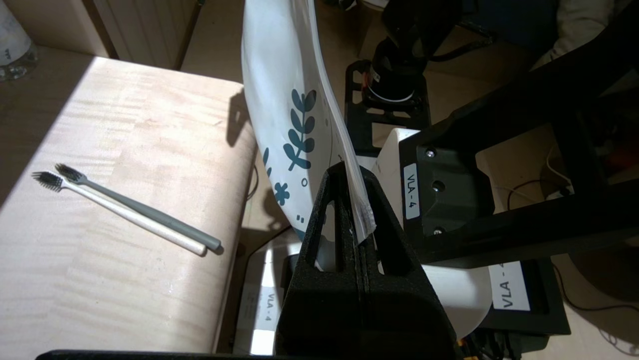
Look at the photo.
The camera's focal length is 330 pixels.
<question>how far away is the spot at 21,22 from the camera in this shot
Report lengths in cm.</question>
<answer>36.2</answer>
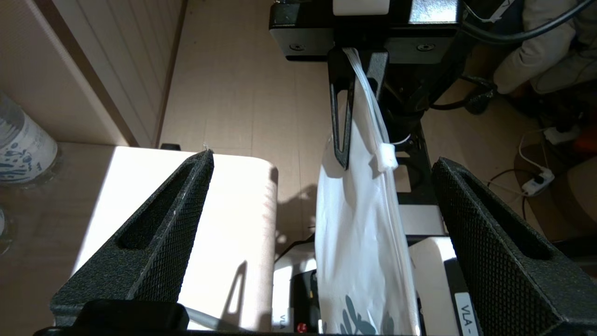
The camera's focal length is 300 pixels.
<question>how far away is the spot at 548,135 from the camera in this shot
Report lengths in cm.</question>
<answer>149.5</answer>
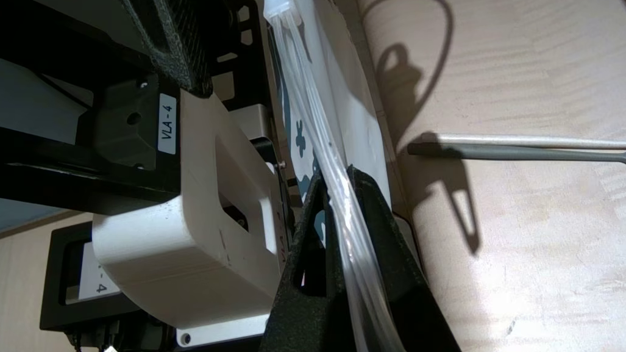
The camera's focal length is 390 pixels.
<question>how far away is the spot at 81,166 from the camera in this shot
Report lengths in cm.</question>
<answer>17.8</answer>
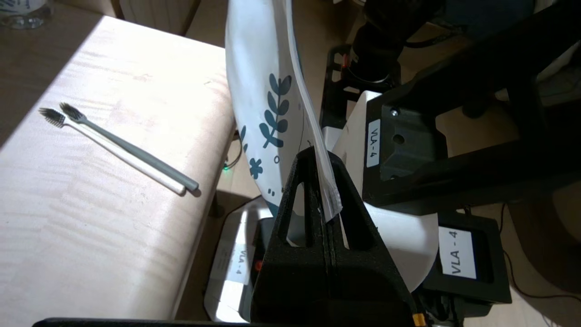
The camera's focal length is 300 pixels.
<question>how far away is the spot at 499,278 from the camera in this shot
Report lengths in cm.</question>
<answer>39.7</answer>
